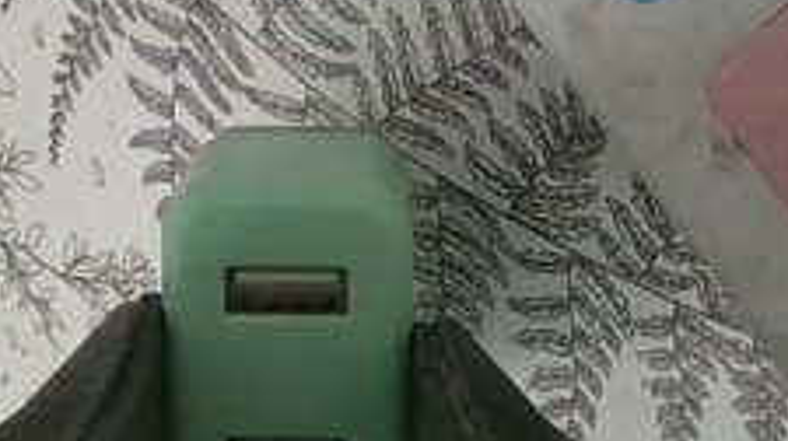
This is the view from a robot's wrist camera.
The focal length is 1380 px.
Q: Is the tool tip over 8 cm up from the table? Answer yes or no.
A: No
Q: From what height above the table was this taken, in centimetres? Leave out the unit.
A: 14.5
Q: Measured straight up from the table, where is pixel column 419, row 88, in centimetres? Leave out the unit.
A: 0.0
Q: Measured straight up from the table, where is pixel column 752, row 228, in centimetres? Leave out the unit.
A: 3.1
